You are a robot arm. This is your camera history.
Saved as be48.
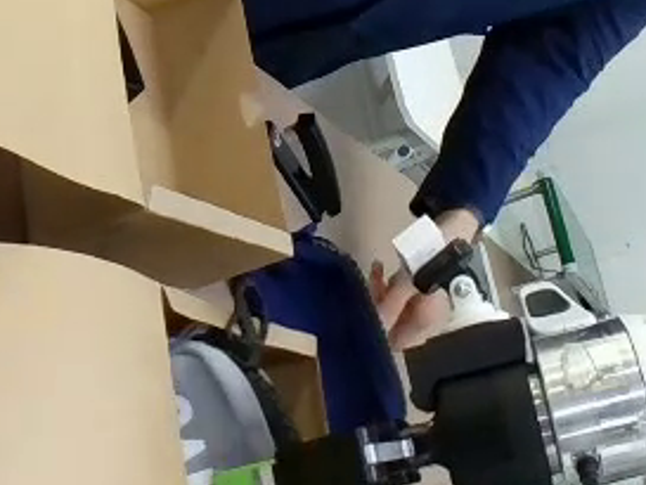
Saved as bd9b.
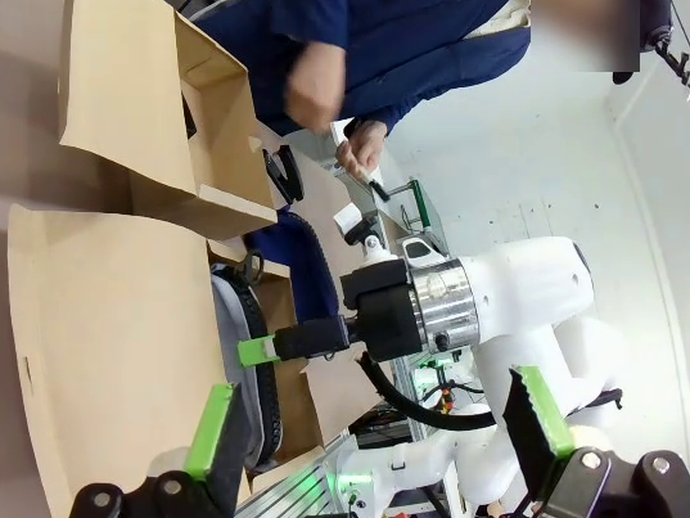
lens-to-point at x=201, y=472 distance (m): 0.096
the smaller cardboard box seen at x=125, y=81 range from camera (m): 0.333
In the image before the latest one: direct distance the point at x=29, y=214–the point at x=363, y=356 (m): 0.346
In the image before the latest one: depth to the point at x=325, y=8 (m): 0.826
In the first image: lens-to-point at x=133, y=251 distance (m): 0.521
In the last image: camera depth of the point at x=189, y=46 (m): 0.535
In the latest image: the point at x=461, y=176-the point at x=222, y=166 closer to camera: point at x=222, y=166
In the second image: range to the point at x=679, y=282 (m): 2.923
